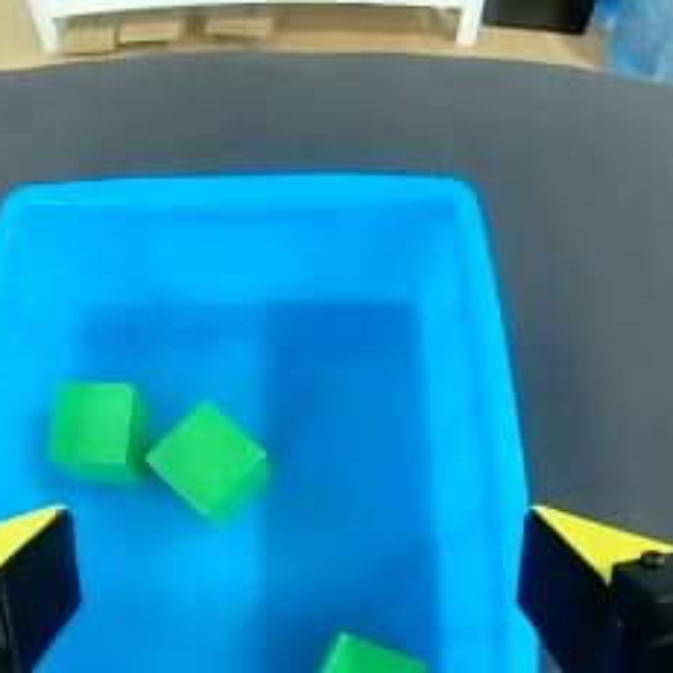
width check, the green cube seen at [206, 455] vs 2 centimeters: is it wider Yep
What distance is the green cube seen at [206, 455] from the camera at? Around 19.7 centimeters
